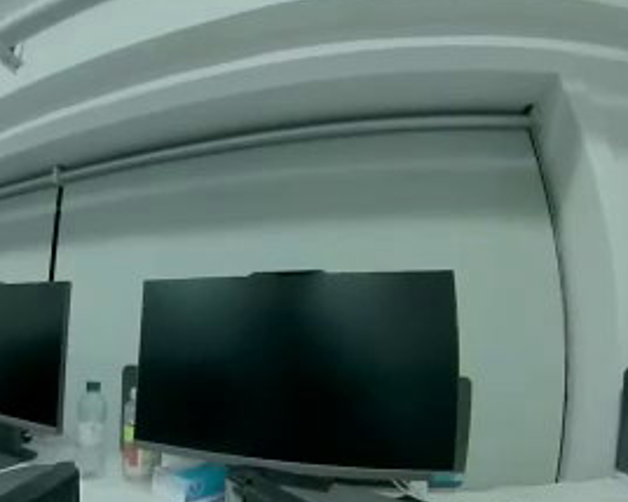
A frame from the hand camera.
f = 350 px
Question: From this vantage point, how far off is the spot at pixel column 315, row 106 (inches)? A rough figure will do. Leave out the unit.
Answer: 45

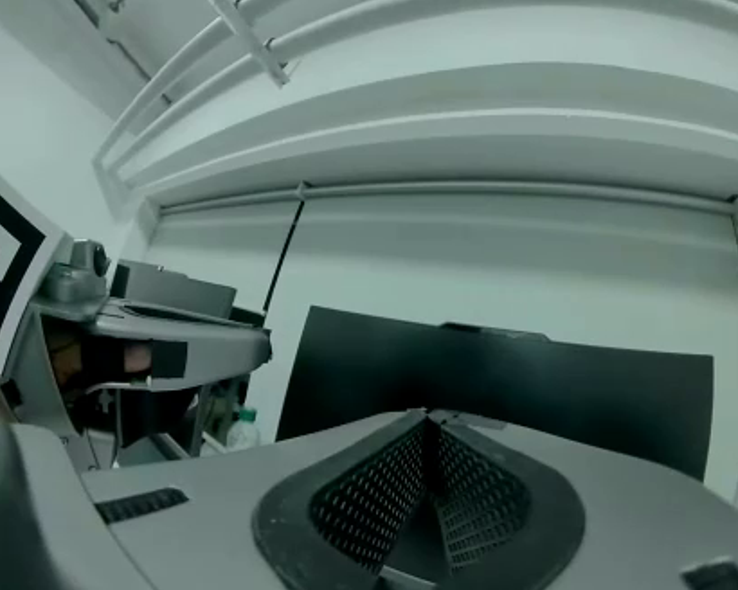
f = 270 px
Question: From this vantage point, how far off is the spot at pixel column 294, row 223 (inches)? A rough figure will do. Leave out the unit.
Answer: 48

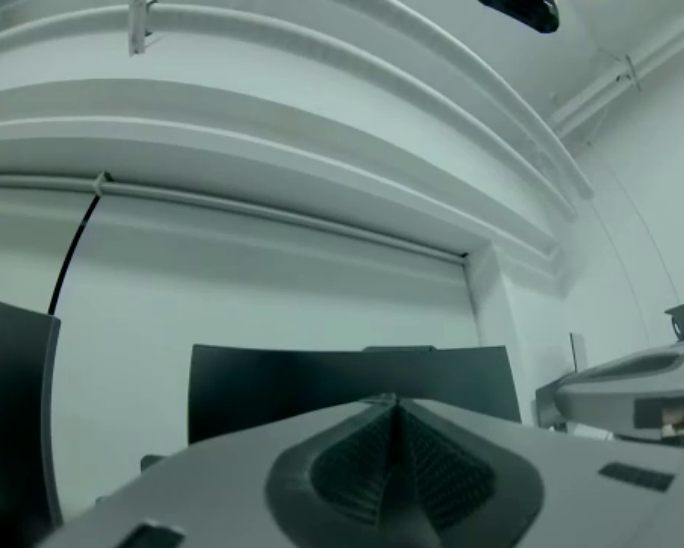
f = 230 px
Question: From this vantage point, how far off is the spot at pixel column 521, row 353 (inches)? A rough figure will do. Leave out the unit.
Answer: 31

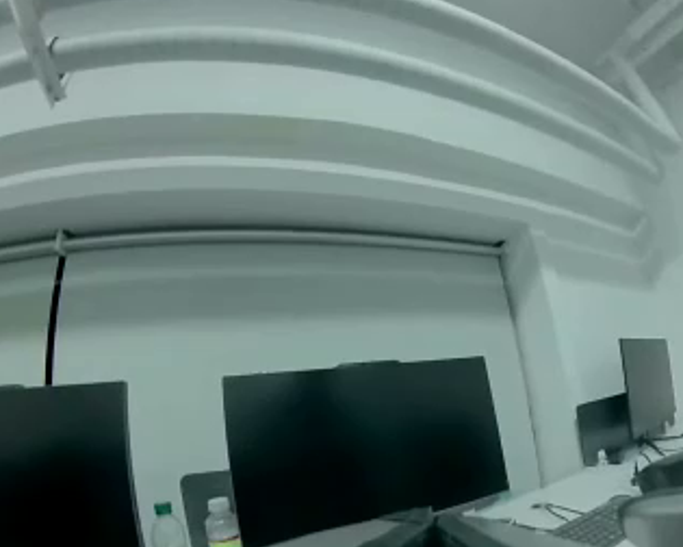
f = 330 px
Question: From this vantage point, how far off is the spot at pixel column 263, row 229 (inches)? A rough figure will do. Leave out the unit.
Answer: 48

